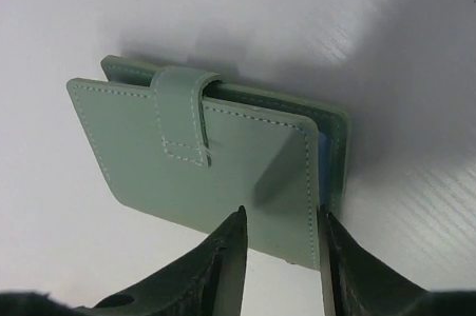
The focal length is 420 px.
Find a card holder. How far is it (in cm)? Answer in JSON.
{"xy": [189, 144], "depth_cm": 15.1}
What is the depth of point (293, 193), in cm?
14.6
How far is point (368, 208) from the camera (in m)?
0.162
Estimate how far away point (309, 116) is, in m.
0.141
